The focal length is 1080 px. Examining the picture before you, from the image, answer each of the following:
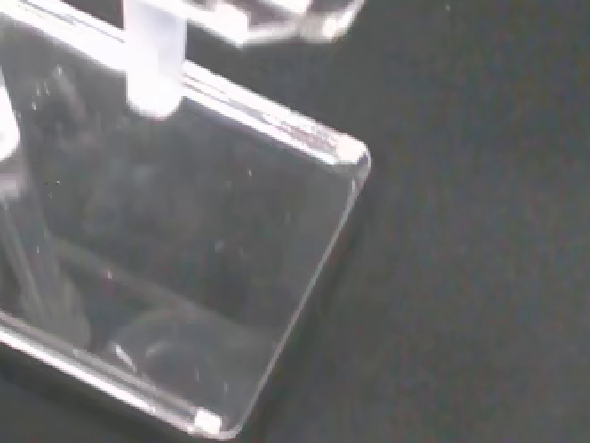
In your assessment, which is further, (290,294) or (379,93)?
(379,93)

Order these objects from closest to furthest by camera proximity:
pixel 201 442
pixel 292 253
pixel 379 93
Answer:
1. pixel 201 442
2. pixel 292 253
3. pixel 379 93

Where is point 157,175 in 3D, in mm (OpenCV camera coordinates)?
(-39, -13, 310)

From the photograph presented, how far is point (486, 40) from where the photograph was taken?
344 mm

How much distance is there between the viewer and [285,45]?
0.335 m

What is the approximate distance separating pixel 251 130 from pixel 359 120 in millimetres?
33

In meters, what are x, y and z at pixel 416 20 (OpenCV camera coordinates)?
(0.038, -0.062, 0.344)

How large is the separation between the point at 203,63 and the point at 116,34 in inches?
1.07

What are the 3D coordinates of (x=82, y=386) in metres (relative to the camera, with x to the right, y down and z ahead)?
(-0.056, 0.044, 0.283)

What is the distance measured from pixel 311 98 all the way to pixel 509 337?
0.301 ft

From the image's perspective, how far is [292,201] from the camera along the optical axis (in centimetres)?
31.1

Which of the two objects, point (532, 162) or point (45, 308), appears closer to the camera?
point (45, 308)

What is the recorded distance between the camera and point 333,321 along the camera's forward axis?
299 mm

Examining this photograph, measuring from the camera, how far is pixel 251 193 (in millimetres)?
311

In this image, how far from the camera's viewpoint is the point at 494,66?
0.340m

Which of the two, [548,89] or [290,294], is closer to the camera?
[290,294]

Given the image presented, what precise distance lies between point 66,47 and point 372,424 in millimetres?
142

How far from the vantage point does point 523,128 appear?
332 mm

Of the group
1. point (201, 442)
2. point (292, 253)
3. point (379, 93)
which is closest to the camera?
point (201, 442)

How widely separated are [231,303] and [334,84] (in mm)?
78

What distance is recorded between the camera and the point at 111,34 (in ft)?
1.077

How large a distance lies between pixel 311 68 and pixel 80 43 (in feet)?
0.227

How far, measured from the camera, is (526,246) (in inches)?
12.42
